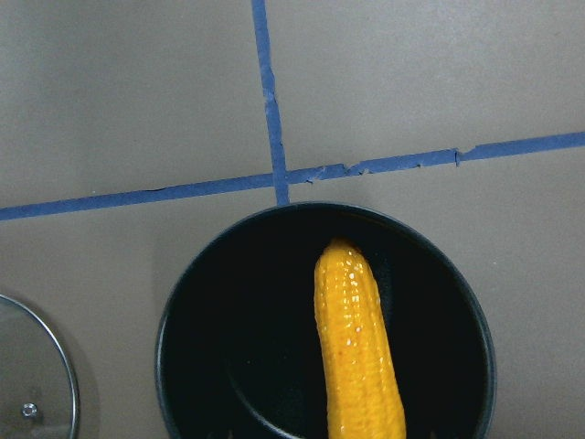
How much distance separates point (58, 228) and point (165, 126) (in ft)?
0.385

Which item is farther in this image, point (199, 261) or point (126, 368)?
point (126, 368)

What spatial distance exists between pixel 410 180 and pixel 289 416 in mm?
188

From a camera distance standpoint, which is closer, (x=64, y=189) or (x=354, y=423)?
(x=354, y=423)

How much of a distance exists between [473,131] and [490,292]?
11.3 cm

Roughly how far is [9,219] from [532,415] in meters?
0.417

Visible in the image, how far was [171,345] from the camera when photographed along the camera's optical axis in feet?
0.776

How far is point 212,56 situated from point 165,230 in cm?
13.8

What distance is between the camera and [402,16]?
0.308 metres

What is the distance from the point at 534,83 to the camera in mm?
294

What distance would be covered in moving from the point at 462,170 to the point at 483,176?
1.5 centimetres

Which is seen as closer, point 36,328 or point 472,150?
point 472,150

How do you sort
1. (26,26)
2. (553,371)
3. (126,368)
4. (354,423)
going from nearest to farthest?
(354,423)
(553,371)
(126,368)
(26,26)

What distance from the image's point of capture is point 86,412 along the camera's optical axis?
1.062ft

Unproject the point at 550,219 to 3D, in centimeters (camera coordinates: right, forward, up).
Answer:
(17.6, 29.0, -0.1)

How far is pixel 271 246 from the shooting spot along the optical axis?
29.7 centimetres

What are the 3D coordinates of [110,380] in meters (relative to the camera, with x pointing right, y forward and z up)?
(-0.140, 0.323, -0.124)

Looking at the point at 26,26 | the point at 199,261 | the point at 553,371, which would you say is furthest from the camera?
the point at 26,26

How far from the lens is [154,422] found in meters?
0.316

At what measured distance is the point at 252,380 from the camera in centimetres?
30.3

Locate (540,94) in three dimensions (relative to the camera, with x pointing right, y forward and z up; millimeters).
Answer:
(172, 294, 86)

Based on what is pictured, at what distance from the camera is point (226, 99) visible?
1.055 ft

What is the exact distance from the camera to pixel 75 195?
333 mm
